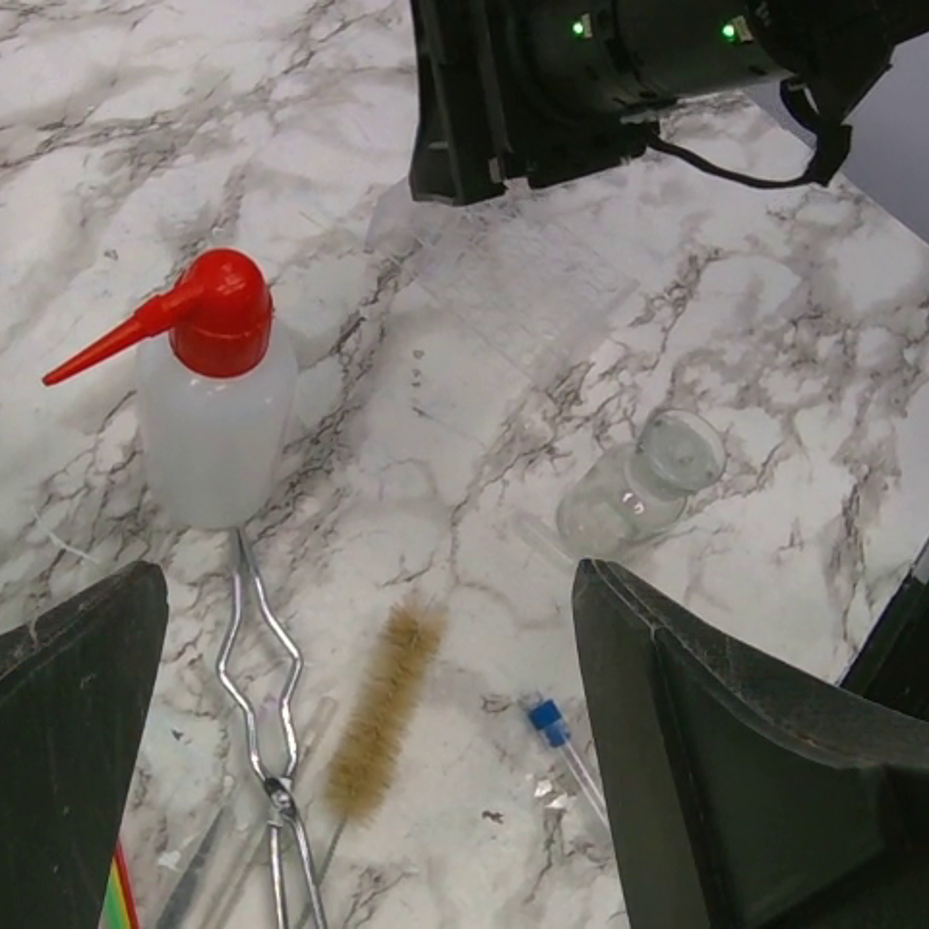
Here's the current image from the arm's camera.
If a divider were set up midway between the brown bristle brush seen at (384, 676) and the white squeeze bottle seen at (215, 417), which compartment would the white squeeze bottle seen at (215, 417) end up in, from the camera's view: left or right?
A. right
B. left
B. left
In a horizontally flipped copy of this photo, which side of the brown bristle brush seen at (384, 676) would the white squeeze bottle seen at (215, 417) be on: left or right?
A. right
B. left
A. right
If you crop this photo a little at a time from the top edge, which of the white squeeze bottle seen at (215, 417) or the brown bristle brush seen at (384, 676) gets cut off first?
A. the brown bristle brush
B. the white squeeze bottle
B. the white squeeze bottle
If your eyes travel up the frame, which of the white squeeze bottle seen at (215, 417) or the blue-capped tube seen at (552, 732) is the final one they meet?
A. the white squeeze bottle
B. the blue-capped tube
A. the white squeeze bottle
